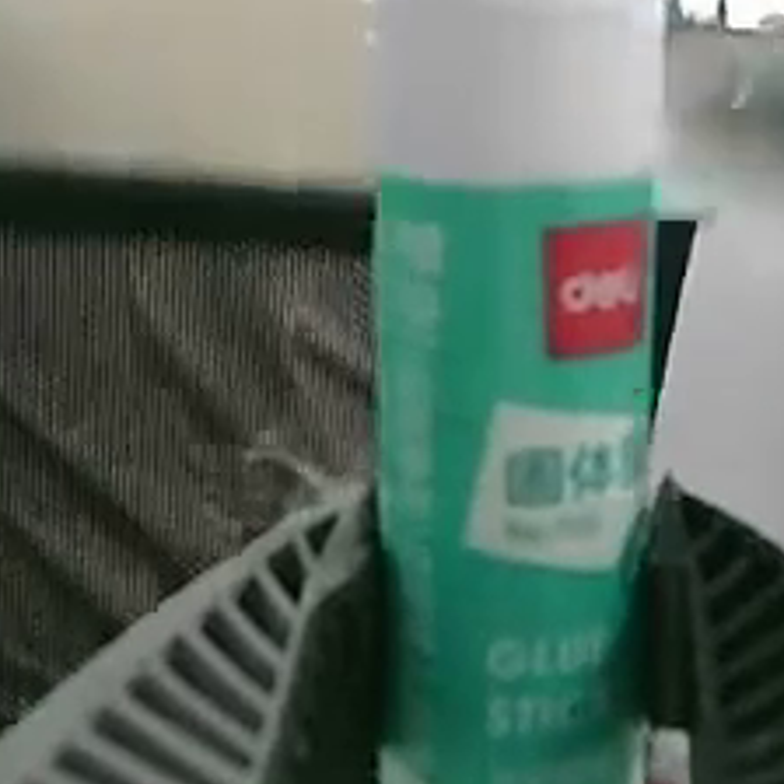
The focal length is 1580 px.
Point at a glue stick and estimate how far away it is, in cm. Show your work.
Position in the image: (516, 12)
Edges: (379, 435), (645, 435)
Size in pixels = 645 - 379 = 266 px
Real size ≈ 2.1 cm
Depth = focal length × real size / size in pixels = 1580 × 2.1 / 266 = 12.5 cm
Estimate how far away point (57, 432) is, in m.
0.693
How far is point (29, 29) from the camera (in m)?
0.717
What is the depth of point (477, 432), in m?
0.118
